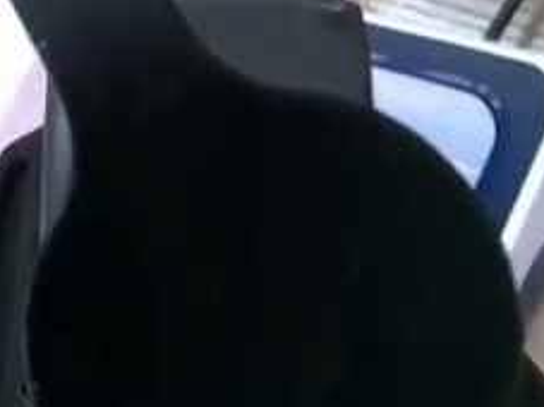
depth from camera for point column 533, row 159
20.5 cm
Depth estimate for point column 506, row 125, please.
20.9 cm
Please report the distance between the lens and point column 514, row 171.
20.6 cm
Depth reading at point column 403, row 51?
22.6 cm
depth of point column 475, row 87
21.5 cm
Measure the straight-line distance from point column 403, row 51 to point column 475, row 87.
2.3 cm
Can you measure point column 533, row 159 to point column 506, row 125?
1.1 cm
